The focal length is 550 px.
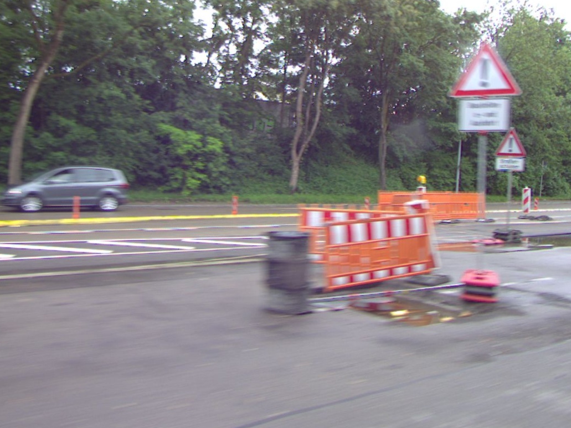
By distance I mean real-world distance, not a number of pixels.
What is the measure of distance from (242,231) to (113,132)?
13.2 m

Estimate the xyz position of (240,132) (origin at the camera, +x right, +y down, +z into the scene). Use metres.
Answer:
(-2.74, -4.79, 32.97)

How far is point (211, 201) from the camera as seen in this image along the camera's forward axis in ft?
86.1

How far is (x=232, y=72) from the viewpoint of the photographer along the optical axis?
106ft

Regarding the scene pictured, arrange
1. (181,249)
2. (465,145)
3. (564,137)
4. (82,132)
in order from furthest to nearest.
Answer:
(564,137)
(465,145)
(82,132)
(181,249)

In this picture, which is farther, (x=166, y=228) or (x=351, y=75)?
(x=351, y=75)

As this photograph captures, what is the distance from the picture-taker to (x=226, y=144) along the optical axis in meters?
29.9

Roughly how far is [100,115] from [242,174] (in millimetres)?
10793

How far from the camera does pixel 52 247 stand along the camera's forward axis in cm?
959

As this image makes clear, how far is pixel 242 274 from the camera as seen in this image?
8406mm

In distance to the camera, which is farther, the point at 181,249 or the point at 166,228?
the point at 166,228

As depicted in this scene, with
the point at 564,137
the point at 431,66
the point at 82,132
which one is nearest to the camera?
the point at 82,132

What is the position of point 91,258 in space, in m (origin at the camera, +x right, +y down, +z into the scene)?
(-3.29, 0.74, 8.92)

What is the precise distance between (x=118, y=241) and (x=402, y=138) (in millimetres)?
31677

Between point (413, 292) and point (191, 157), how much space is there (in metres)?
19.8

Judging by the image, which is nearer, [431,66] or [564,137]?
[431,66]

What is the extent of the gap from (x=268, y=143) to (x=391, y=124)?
1230 centimetres

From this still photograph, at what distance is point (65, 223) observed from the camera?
13.7 m

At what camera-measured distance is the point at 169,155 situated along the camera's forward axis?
1131 inches

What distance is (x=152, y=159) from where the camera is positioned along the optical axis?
27.7 metres

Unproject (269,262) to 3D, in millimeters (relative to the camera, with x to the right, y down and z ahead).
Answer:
(-201, 532, 6385)

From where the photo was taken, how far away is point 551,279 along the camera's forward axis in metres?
9.43

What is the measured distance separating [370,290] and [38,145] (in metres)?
18.9
